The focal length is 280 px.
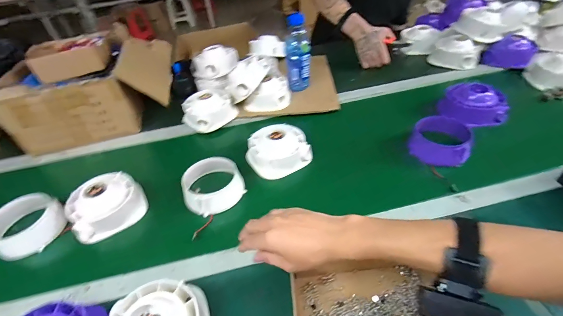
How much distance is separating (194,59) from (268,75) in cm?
26.7

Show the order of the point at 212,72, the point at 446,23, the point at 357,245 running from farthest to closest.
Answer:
the point at 446,23, the point at 212,72, the point at 357,245

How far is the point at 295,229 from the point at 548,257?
0.763 feet

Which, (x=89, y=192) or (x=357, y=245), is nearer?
(x=357, y=245)

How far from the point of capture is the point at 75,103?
27.73 inches

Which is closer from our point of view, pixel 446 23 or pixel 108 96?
pixel 108 96

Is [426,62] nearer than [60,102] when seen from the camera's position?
No

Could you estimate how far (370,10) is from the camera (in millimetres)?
1592

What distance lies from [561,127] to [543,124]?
42 mm

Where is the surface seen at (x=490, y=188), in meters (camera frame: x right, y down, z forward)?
(0.395, 0.058, 0.545)

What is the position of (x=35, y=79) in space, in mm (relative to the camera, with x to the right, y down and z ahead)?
(-677, -217, 770)

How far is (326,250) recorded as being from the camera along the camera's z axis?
0.32 metres

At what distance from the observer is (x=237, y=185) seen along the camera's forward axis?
1.961ft

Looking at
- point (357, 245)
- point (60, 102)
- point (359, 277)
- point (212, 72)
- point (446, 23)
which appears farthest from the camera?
point (446, 23)

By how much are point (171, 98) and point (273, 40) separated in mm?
437

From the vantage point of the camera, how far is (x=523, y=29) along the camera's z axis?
1.05 metres

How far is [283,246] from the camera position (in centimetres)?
32.5

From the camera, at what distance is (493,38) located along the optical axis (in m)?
0.99

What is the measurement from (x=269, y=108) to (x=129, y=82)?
1.211 ft

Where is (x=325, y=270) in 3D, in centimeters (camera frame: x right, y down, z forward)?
(6.9, 17.9, 44.6)

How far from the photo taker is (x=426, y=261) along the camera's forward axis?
28.3 cm

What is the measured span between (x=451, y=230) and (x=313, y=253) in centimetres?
14.4

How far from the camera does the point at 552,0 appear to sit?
6.009 ft
